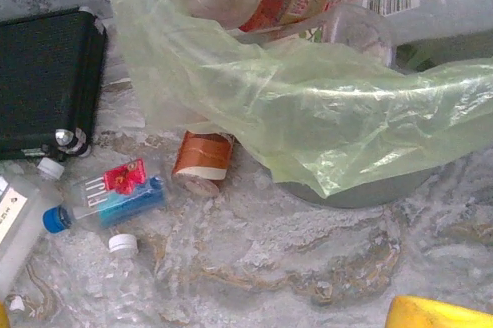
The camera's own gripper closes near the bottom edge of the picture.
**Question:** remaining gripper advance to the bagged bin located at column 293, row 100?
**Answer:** 0.087 m.

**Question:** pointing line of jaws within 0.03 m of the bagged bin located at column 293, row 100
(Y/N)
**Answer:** N.

